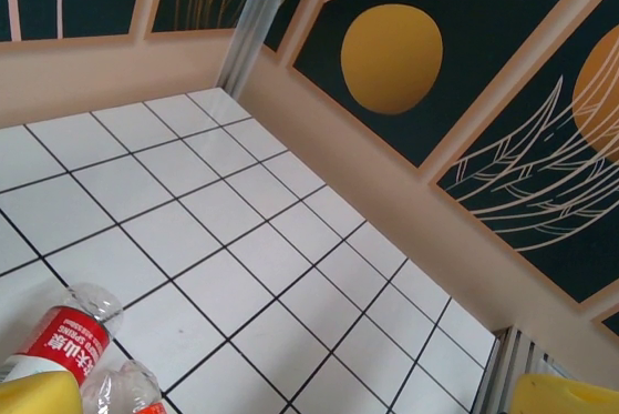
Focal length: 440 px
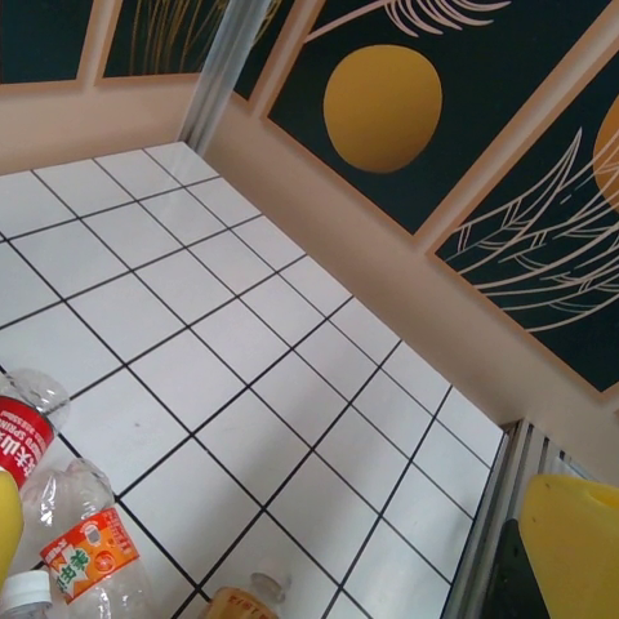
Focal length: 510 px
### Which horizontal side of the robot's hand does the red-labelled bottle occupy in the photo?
Left

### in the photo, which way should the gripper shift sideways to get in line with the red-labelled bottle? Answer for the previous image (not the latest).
Left

